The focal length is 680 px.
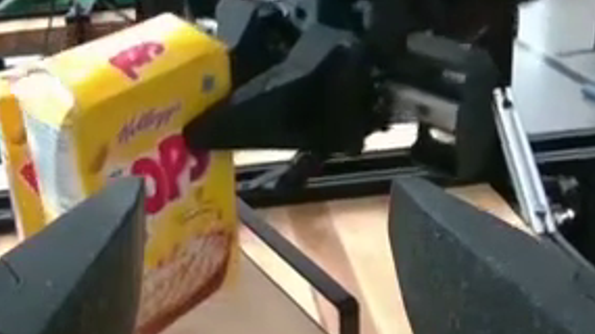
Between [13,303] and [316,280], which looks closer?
[13,303]

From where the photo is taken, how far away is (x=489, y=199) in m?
0.768

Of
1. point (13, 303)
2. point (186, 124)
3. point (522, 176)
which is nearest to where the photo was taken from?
point (13, 303)

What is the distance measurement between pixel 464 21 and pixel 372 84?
0.294 feet

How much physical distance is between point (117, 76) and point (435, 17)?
0.570ft

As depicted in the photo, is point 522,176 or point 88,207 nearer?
point 88,207

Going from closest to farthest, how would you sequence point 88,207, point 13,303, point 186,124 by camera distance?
1. point 13,303
2. point 88,207
3. point 186,124

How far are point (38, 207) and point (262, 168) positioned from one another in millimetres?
446

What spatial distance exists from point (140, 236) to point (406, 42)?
0.664ft

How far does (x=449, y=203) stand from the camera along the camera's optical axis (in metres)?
0.098

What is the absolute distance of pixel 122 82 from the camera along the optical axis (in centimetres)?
24.3

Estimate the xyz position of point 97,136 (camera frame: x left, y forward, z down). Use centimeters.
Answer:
(7.4, 24.1, -1.1)

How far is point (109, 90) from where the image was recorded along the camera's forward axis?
0.786 ft

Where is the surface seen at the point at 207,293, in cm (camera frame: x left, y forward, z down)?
(4.5, 33.4, 6.1)

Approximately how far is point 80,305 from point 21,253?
10 mm

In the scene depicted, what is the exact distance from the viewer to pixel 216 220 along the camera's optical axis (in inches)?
12.00

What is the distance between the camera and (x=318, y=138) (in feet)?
1.013

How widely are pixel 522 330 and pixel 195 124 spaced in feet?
0.696

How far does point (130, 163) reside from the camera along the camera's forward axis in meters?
0.259

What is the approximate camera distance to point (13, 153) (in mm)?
342

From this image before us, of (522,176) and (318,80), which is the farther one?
(522,176)

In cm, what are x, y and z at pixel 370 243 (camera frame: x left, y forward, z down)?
(-7.0, 69.9, 7.4)

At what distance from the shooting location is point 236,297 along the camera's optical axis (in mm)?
382
